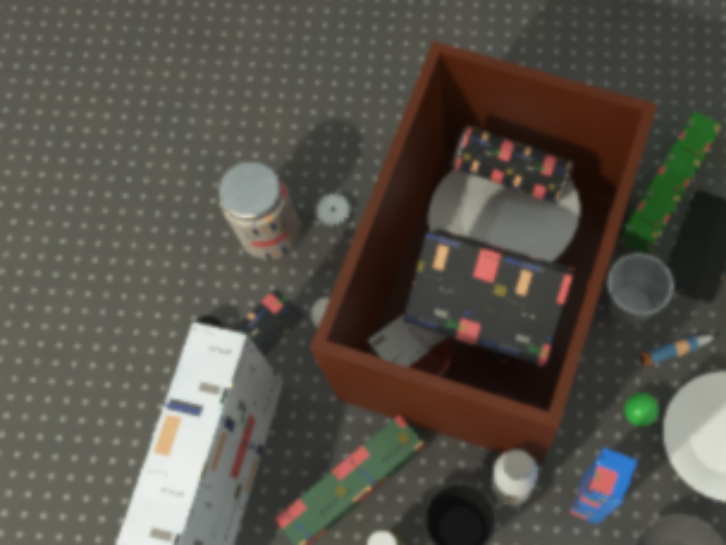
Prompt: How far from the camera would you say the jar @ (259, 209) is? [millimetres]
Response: 1111 millimetres

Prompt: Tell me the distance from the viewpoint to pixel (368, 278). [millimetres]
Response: 1047 millimetres

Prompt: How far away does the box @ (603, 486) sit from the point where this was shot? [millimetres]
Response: 890 millimetres

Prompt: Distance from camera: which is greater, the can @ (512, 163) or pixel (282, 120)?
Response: pixel (282, 120)

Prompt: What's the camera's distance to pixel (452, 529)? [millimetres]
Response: 1069 millimetres

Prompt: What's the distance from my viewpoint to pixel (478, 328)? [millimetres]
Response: 990 millimetres

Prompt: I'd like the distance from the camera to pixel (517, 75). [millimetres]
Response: 1035 millimetres

